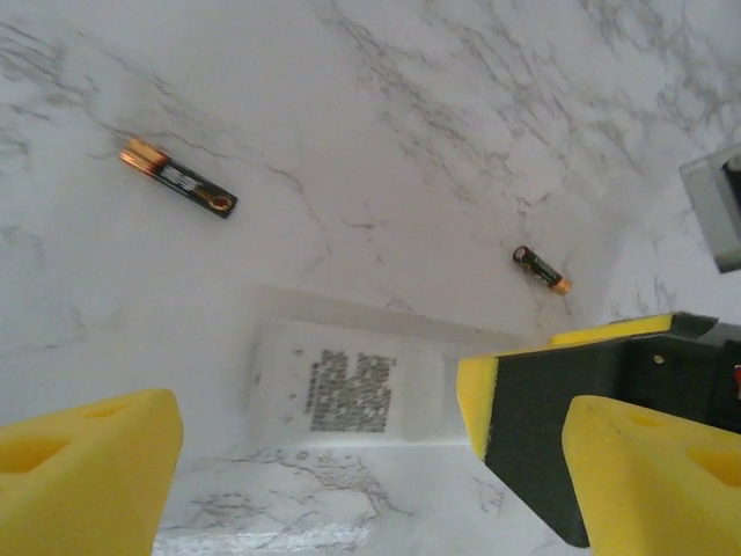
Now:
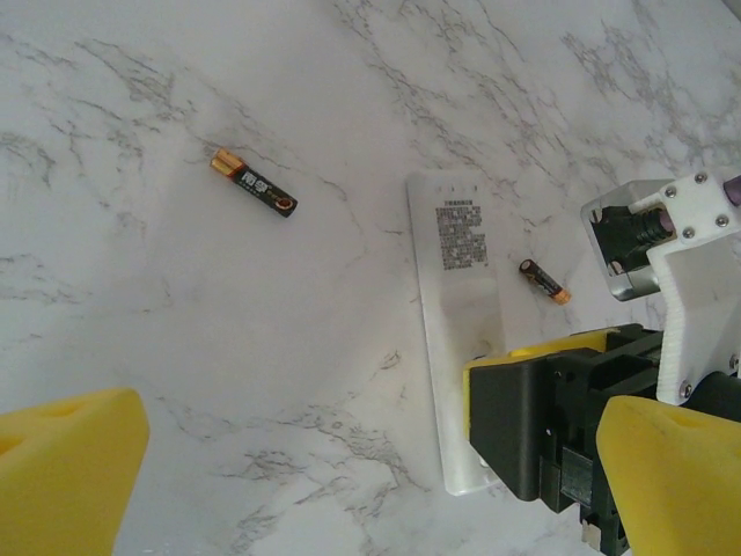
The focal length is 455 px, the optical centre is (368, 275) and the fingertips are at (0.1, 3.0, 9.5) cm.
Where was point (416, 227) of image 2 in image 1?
[389, 218]
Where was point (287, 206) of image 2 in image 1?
[224, 206]
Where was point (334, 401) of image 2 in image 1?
[295, 428]
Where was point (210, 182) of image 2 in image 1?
[123, 181]
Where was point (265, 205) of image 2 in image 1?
[197, 205]
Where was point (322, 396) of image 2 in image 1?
[281, 425]
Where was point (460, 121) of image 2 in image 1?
[440, 85]
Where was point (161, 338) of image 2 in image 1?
[74, 378]
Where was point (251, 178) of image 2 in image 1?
[175, 174]
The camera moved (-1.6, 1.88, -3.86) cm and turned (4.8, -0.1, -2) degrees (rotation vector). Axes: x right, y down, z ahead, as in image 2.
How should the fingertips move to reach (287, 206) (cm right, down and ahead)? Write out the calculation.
Match in image 1: (224, 206)
Lens distortion: small
With the camera's turn undone = (224, 206) rotated by (-4.8, 0.1, 2) degrees = (228, 240)
Disparity in x = 228 - 287 = -59 px
Pixels from centre = 228 - 368 = -140 px
Depth = (focal length * move right - pixels from centre * move ahead) / disparity = (455 * (-1.6) - (-140) * (-3.86)) / (-59) = (-728 - 540.4) / (-59) = -1268.4 / (-59) = 21.5 cm
Right of the camera = (x - centre x) * depth / focal length = (287 - 368) * 21.5 / 455 = -3.8 cm
Down from the camera = (y - centre y) * depth / focal length = (206 - 275) * 21.5 / 455 = -3.3 cm
Offset = (right, down, depth) - fingertips = (-3.8, -3.3, 21.5) - (0.1, 3.0, 9.5) = (-3.9, -6.3, 12.0) cm
Would the fingertips close on that exact spot? no
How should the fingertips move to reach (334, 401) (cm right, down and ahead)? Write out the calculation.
Match in image 1: (295, 428)
Lens distortion: small
With the camera's turn undone = (295, 428) rotated by (-4.8, 0.1, 2) degrees = (287, 469)
Disparity in y = 469 - 401 = 68 px
Pixels from centre = 469 - 275 = 194 px
Depth = (focal length * move down - pixels from centre * move ahead) / disparity = (455 * 1.88 - 194 * (-3.86)) / 68 = (855.4 - (-748.84)) / 68 = 1604.24 / 68 = 23.6 cm
Right of the camera = (x - centre x) * depth / focal length = (334 - 368) * 23.6 / 455 = -1.8 cm
Down from the camera = (y - centre y) * depth / focal length = (401 - 275) * 23.6 / 455 = 6.5 cm
Offset = (right, down, depth) - fingertips = (-1.8, 6.5, 23.6) - (0.1, 3.0, 9.5) = (-1.9, 3.5, 14.1) cm
Would the fingertips close on that exact spot? no
